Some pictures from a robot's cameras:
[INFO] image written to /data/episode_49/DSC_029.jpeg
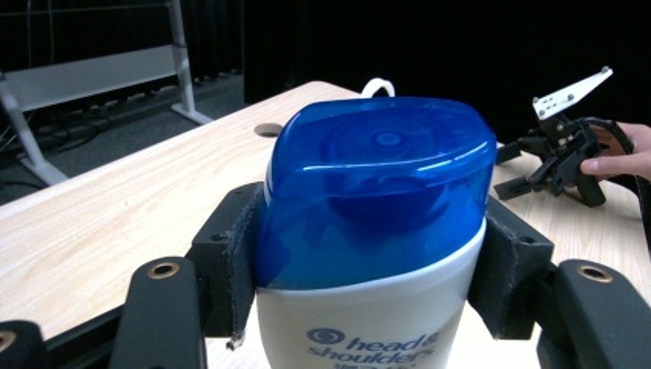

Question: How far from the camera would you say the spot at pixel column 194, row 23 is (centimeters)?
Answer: The camera is 199 cm from the spot at pixel column 194, row 23.

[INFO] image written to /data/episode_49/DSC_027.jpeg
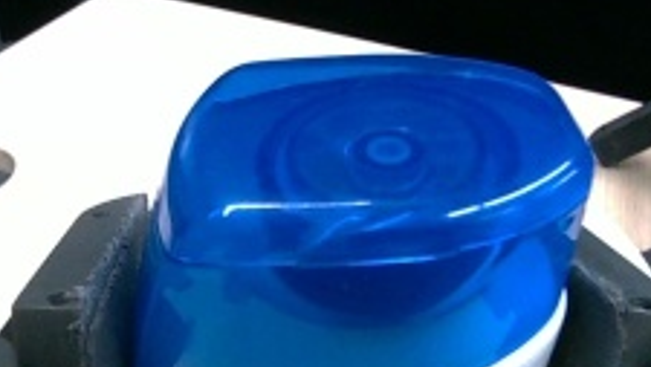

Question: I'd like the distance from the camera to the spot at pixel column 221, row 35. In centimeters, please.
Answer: 47 cm or so.

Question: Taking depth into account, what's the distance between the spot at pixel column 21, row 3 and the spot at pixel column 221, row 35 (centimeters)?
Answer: About 115 cm apart.

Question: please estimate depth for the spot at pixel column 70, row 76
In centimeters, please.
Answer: I'd estimate 41 cm.

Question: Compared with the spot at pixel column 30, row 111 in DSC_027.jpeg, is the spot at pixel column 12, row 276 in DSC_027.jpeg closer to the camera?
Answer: yes

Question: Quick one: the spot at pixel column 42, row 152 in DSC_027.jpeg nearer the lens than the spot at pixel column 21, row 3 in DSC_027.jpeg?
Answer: yes

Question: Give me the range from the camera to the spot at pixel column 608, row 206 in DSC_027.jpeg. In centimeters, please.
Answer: Approximately 35 cm.

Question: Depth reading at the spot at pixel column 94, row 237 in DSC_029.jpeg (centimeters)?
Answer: Somewhere near 33 cm.

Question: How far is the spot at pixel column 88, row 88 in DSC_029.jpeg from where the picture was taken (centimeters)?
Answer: Estimated at 142 cm.

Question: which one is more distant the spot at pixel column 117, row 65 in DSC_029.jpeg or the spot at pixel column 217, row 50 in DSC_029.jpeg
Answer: The spot at pixel column 217, row 50 in DSC_029.jpeg is the farther one.

